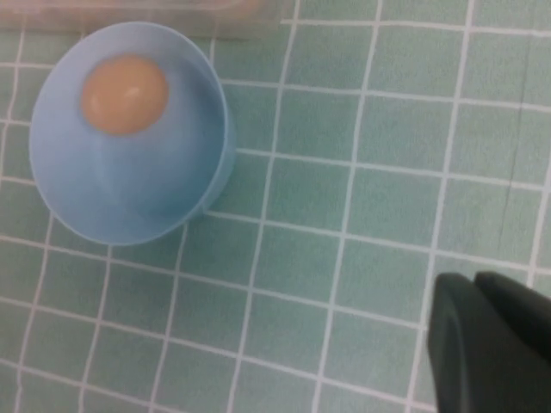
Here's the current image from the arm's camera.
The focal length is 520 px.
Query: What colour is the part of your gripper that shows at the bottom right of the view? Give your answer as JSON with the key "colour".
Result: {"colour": "black"}
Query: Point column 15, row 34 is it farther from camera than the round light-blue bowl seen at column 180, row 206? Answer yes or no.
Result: Yes.
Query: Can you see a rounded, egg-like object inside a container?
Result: Yes, there is a rounded, egg-like object inside a container.
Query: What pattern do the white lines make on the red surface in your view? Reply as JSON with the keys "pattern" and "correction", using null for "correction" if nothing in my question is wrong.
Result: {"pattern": "grid", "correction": "The surface is green, not red."}
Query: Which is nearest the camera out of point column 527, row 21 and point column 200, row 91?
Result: point column 527, row 21
